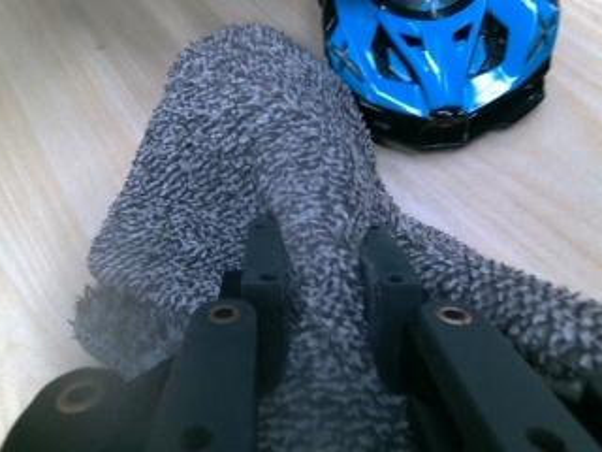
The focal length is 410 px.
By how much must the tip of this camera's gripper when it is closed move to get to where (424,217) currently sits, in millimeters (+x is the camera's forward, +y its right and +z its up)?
(11, 34, 9)

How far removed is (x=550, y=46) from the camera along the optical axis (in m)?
0.118

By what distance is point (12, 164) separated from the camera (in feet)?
0.498

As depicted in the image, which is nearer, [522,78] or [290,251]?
[290,251]

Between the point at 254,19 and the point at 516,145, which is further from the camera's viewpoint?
the point at 254,19

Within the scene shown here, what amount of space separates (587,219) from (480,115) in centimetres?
4.1

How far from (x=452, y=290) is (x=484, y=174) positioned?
58mm

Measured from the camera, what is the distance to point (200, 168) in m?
0.098

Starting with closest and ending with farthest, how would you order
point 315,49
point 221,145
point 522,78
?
point 221,145, point 522,78, point 315,49

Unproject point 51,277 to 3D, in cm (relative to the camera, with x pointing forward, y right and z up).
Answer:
(13.0, -8.3, -1.7)

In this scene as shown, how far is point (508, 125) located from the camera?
13.0 cm

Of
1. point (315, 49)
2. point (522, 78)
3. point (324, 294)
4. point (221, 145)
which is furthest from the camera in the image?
point (315, 49)

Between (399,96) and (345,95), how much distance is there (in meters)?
0.016

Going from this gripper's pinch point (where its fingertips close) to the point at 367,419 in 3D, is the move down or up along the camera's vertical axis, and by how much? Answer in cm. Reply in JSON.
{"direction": "down", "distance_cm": 2.4}

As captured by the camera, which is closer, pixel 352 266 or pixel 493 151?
pixel 352 266

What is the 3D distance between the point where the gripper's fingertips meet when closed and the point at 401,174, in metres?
0.040

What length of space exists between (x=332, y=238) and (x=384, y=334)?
0.070 feet

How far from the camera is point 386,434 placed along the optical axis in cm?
6.6

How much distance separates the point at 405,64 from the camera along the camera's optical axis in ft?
0.402

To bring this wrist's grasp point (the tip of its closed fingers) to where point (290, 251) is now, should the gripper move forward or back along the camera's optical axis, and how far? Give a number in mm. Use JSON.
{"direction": "back", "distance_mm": 31}

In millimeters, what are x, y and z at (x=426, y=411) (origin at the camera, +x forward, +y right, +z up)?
(62, 19, -28)

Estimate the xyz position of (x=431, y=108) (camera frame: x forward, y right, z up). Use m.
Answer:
(0.119, 0.037, 0.034)

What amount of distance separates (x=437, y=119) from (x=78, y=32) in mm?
161

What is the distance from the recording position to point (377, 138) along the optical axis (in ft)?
0.440

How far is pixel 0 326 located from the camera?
12.6 centimetres

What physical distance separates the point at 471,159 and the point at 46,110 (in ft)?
0.533

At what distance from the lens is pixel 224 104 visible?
0.099 meters
